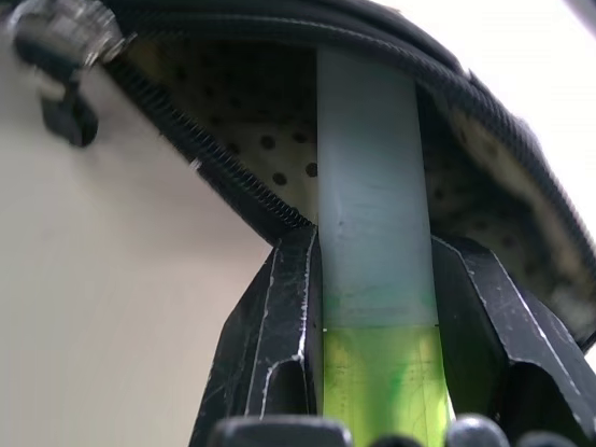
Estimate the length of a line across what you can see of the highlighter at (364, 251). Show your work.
Physical size ≈ 2.2 cm
Edge pixels: (322, 253), (431, 250)
Size in pixels = √((431 - 322)² + (253 - 250)²) = 109 px
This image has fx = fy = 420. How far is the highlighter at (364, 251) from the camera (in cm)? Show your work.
Depth = focal length × physical size / size in pixels = 420 × 2.2 / 109 = 8.5 cm
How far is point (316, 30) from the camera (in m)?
0.073
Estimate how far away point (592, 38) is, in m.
0.299
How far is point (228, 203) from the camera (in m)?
0.097
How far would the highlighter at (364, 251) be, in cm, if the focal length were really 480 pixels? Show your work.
Depth = focal length × physical size / size in pixels = 480 × 2.2 / 109 = 9.7 cm
